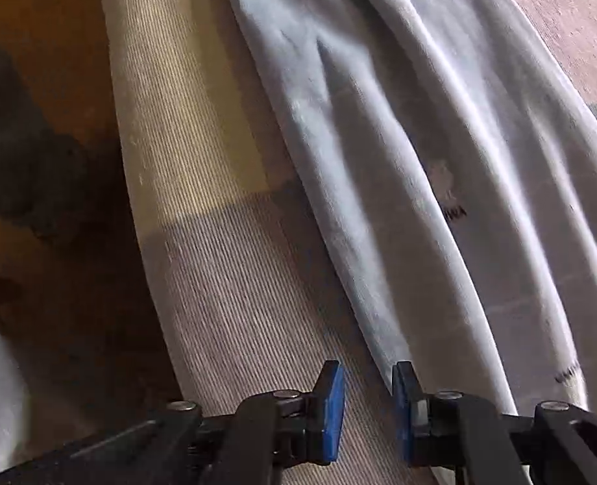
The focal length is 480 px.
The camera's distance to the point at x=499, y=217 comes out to 199 mm.
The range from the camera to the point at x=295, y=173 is 204 mm.
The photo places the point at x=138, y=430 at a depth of 78 mm.
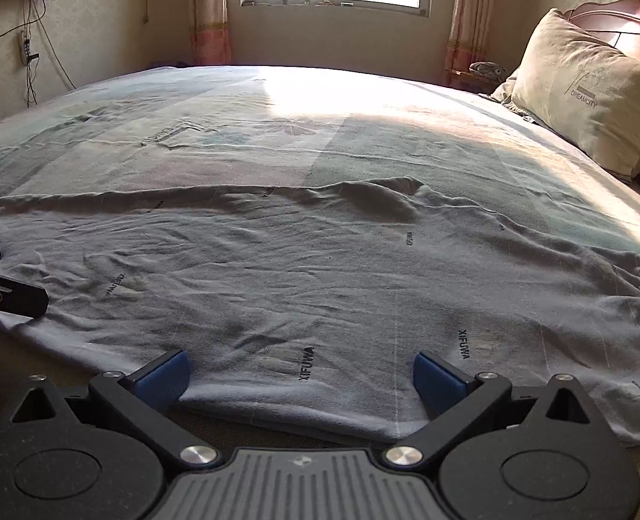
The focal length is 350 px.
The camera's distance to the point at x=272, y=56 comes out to 2322 mm.
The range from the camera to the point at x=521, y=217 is 294 mm.
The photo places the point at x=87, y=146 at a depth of 395 mm.
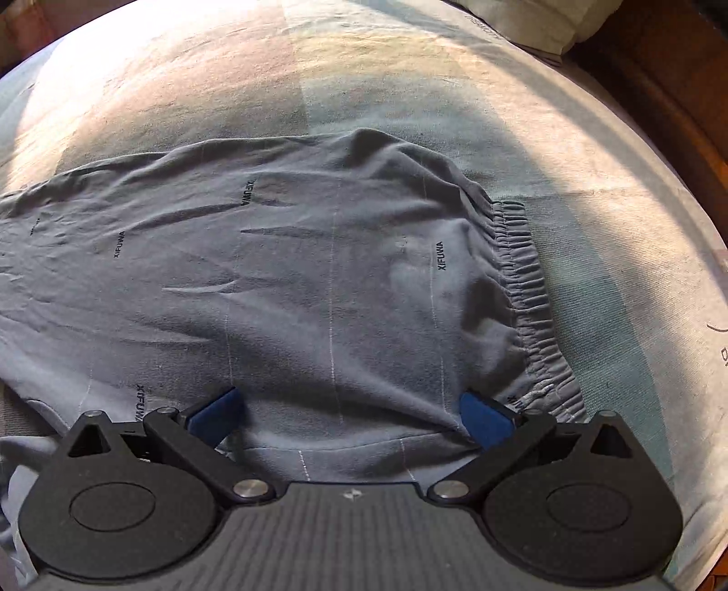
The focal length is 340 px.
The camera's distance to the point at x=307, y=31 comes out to 295 mm.
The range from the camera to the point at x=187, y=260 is 162 mm.
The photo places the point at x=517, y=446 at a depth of 71 mm.
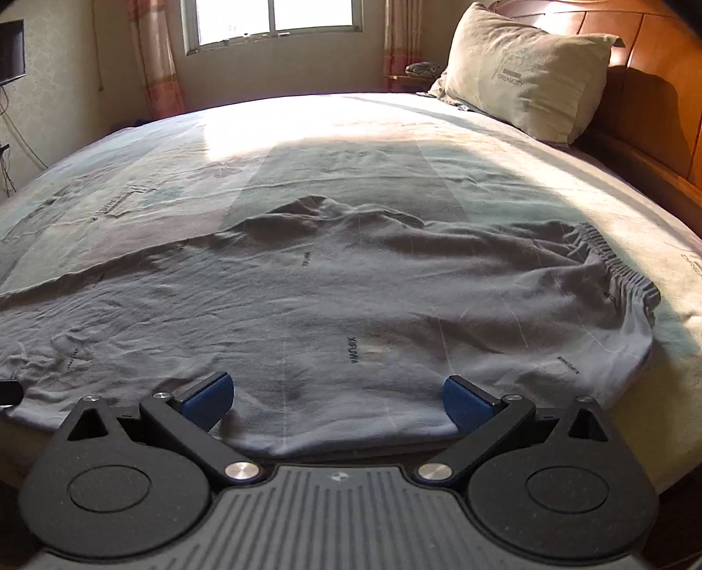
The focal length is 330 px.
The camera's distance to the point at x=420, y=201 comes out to 316 mm.
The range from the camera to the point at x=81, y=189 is 496 mm.
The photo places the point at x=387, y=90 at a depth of 2046 mm.
